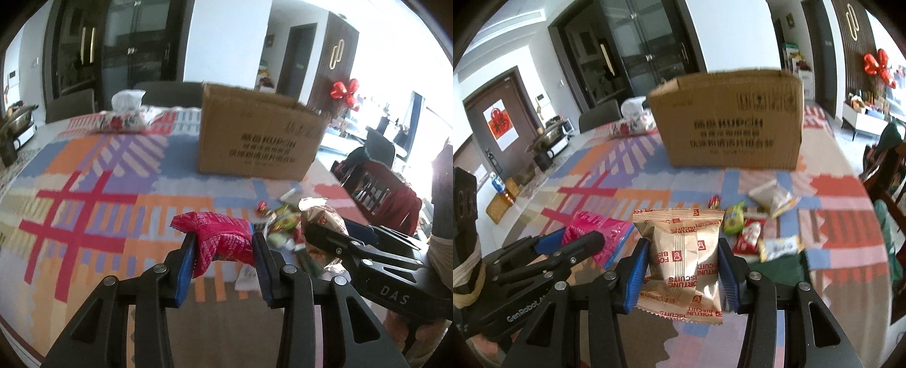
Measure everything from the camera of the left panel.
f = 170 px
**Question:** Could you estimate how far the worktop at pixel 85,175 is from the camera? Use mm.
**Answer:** That's 276 millimeters.

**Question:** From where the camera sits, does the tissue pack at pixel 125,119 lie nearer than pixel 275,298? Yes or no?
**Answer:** no

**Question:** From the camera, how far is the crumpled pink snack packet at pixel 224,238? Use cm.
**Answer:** It's about 11.1 centimeters away.

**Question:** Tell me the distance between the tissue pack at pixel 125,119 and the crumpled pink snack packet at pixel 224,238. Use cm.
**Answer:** It's about 46.2 centimeters.

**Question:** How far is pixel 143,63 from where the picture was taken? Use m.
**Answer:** Close to 1.060 meters.

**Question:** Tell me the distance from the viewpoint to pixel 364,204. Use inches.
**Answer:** 20.3 inches or so.

